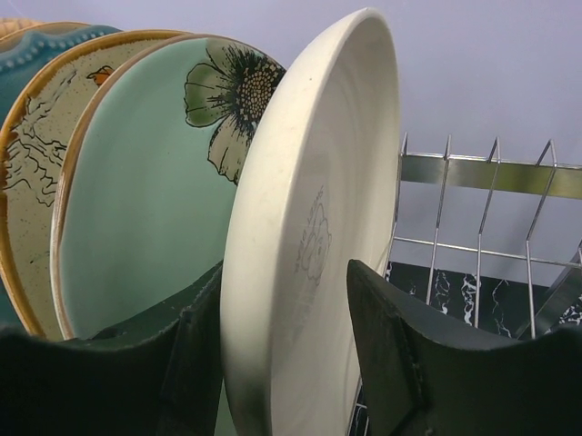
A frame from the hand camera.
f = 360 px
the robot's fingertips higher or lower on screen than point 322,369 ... higher
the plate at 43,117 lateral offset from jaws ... left by 8.7 centimetres
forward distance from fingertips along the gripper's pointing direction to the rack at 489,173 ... 10.9 centimetres
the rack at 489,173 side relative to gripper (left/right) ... right
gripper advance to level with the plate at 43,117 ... 2.8 centimetres
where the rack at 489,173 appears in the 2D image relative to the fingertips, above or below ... above
